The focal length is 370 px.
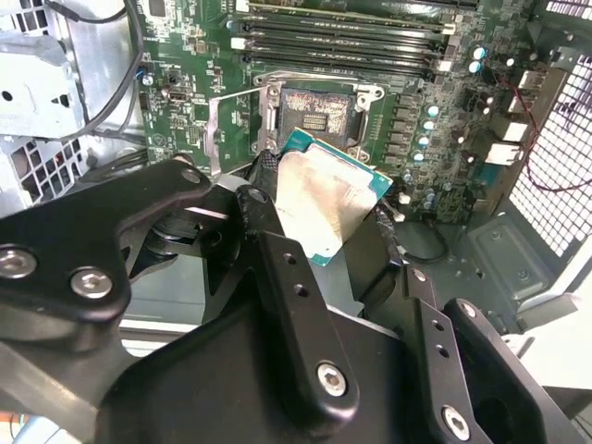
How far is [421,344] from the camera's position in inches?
3.28

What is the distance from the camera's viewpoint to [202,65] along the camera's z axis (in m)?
0.279

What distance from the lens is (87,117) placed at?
1.032 ft

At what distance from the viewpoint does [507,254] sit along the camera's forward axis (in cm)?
27.0

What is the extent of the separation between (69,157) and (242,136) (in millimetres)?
150

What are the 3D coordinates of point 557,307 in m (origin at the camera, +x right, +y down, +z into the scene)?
(0.163, 0.054, 0.225)

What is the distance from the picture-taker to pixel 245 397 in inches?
2.44

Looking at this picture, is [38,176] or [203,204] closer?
[203,204]

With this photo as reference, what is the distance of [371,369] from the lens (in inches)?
3.05

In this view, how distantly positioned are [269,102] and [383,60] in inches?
3.60

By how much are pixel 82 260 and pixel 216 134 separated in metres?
0.259

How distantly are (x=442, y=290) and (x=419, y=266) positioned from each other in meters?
0.029

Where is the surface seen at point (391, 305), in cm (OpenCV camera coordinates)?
(2.8, 2.5, 10.7)

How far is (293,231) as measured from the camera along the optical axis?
0.148 m

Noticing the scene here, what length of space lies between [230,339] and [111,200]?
0.041 m

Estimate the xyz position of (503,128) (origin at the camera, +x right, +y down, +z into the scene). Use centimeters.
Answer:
(16.0, -7.1, 27.9)

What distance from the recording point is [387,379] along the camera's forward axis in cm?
7.7

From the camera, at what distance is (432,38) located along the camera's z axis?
260 mm

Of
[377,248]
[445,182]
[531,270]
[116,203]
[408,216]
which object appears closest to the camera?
[116,203]

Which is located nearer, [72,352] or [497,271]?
[72,352]

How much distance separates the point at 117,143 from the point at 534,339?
363 mm

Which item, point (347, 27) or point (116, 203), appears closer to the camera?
point (116, 203)

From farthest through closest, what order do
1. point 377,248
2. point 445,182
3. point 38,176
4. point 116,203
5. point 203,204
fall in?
point 445,182
point 38,176
point 377,248
point 203,204
point 116,203
